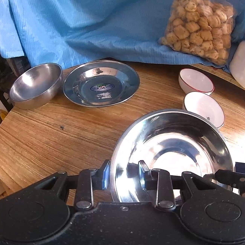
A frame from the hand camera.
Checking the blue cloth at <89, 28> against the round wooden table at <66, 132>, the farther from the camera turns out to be the blue cloth.
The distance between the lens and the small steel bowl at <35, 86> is 10.1 inches.
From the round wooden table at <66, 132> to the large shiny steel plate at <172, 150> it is 6.5 inches.
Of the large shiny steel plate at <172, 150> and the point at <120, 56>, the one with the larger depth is the point at <120, 56>.
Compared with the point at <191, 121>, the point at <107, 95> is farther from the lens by 4.3 inches.
